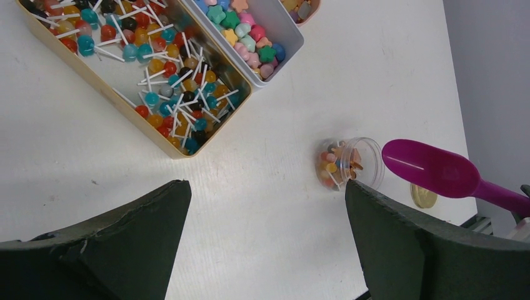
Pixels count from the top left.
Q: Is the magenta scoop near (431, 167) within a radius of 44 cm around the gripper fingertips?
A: yes
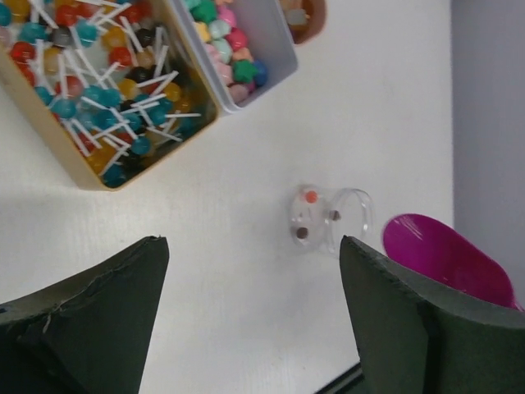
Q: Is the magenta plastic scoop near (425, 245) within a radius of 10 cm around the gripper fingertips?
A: no
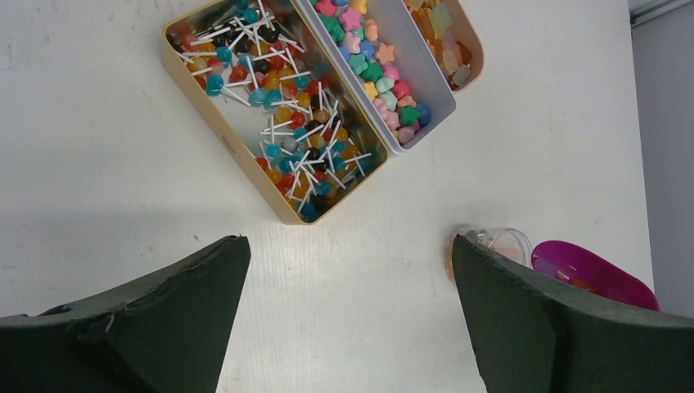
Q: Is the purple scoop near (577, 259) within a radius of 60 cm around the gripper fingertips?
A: yes
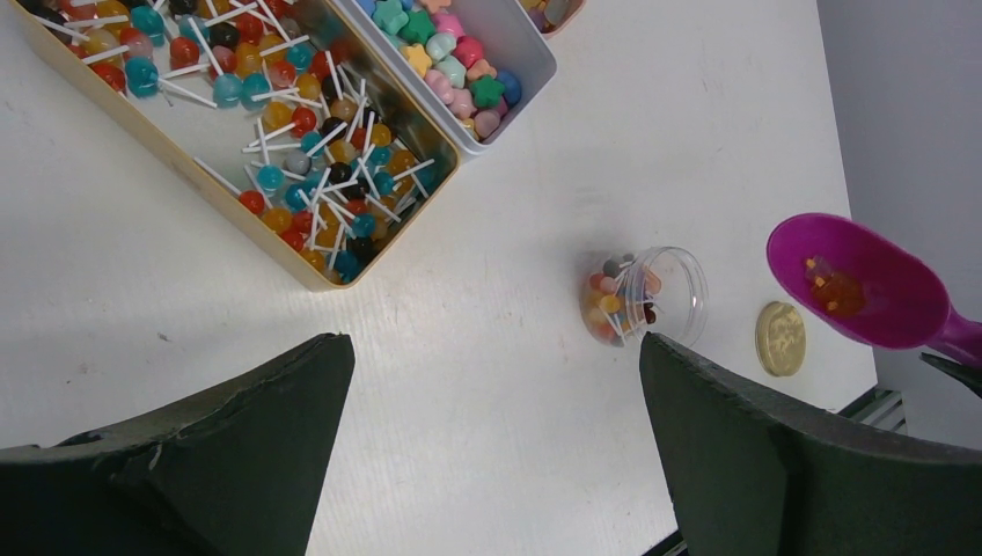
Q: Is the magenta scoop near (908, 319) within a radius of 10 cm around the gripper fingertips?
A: no
